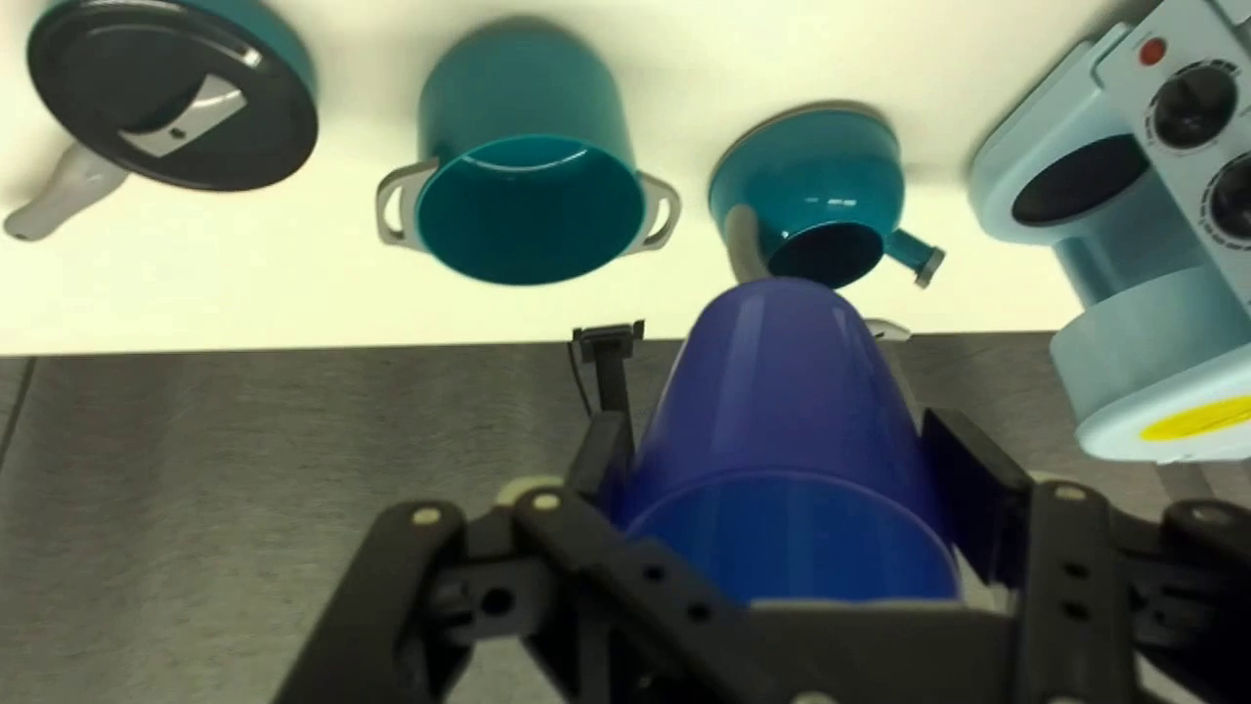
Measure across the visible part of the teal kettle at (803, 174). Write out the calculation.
True size: about 11.5 cm
Edge pixels: (779, 115), (848, 283)
Size in pixels = sqrt((848 - 779)^2 + (283 - 115)^2) = 182 px
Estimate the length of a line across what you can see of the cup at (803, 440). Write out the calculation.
True size: about 5.9 cm
Edge pixels: (642, 440), (919, 440)
Size in pixels = 919 - 642 = 277 px
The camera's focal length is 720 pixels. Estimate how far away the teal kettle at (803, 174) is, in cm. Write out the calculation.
Distance from the camera = focal length * true size / size in pixels = 720 * 11.5 / 182 = 45.5 cm
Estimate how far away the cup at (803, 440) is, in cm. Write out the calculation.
Distance from the camera = focal length * true size / size in pixels = 720 * 5.9 / 277 = 15.3 cm
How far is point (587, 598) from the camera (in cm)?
9.5
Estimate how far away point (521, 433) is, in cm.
85.3
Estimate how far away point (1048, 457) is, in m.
0.942
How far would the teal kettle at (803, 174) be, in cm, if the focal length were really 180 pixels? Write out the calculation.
Distance from the camera = focal length * true size / size in pixels = 180 * 11.5 / 182 = 11.4 cm
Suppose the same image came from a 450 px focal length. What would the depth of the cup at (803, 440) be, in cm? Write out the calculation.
Distance from the camera = focal length * true size / size in pixels = 450 * 5.9 / 277 = 9.6 cm
